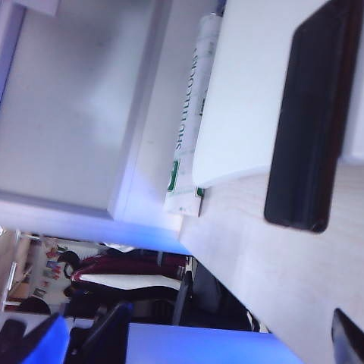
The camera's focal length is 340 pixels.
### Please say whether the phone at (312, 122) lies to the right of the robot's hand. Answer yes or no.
Yes.

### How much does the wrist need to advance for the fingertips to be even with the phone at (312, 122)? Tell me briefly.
Roughly 5.8 inches ahead of the tips.

